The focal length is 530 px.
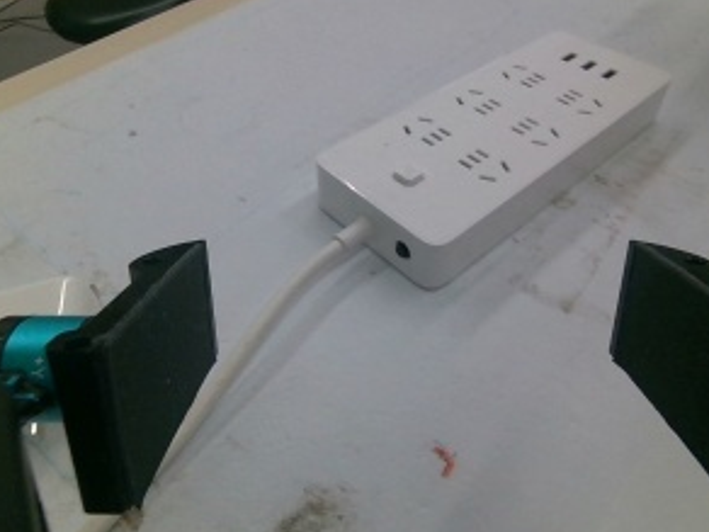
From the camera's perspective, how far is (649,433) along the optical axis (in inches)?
7.63

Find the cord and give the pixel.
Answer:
[265,326]

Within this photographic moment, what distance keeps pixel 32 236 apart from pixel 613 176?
12.36 inches

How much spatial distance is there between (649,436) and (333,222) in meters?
0.169

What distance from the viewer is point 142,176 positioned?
0.996 ft

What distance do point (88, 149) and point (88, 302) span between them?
0.435ft

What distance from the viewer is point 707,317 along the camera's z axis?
77 millimetres

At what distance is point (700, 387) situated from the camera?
7.9 cm

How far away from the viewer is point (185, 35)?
421mm

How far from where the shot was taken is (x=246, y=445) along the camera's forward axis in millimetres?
195

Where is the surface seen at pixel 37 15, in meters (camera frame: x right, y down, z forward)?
(-1.213, -0.960, 2.032)

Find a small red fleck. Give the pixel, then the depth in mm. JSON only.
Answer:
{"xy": [445, 457], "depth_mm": 190}

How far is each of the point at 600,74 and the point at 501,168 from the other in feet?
0.389

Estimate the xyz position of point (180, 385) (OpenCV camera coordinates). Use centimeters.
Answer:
(-2.9, 2.0, 8.9)

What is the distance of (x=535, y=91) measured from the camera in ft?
0.985

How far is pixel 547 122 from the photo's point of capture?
280 mm

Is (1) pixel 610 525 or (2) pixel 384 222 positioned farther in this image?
(2) pixel 384 222

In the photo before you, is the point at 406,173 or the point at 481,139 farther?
the point at 481,139

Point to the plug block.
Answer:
(23,312)

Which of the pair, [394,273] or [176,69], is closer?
[394,273]
